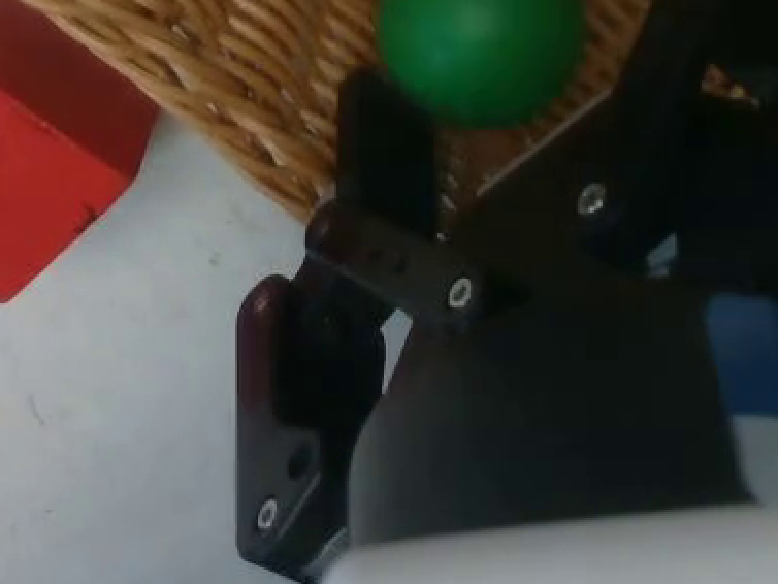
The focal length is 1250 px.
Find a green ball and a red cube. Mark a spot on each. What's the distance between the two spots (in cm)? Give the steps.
Green ball: at (481, 15), depth ≈ 24.8 cm
Red cube: at (1, 137), depth ≈ 26.4 cm
Gap in the image plane ≈ 10.3 cm
Depth gap = 26.4 − 24.8 = 1.6 cm
Straight-line distance = √(gap in the image plane² + depth gap²) = √(10.3² + 1.6²) = 10.4 cm
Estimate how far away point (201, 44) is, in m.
0.25
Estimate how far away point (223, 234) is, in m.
0.34
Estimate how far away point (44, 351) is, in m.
0.37
